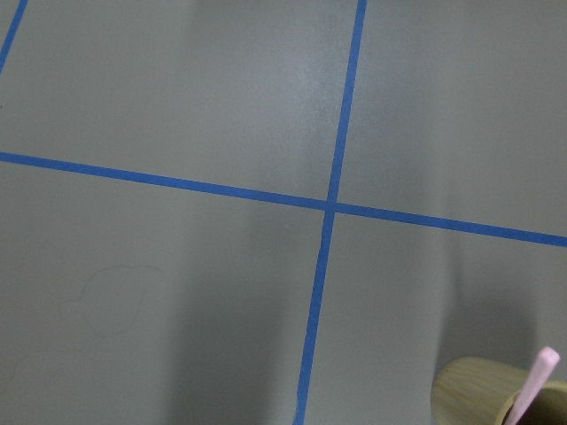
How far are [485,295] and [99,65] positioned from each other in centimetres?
47.6

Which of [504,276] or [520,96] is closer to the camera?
[504,276]

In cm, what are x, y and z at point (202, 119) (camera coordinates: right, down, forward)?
(-8.9, -10.0, 44.3)

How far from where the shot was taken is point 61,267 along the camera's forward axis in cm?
41.4

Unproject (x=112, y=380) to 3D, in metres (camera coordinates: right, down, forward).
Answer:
(-0.163, 0.160, 0.387)

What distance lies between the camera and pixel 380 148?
427 millimetres

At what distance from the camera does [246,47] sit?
46.1 centimetres

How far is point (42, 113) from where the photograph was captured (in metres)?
0.454

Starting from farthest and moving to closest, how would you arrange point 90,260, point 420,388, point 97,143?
point 97,143 → point 90,260 → point 420,388

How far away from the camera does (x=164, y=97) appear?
45.1 cm

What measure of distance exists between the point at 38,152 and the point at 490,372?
1.572ft

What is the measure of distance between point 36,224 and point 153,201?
12.4 centimetres

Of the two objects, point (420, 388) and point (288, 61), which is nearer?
point (420, 388)

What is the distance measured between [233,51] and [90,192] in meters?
0.218

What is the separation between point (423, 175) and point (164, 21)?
0.339 m

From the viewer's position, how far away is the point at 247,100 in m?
0.446

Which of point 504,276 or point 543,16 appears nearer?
point 504,276

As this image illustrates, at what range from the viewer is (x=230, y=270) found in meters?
0.405

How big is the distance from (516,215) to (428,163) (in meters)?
0.099

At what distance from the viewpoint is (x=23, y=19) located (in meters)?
0.483

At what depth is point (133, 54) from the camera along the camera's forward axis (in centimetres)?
46.5

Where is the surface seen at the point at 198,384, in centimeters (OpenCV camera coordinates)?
(-8.0, 16.2, 38.3)

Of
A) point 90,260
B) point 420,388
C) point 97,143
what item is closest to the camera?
point 420,388
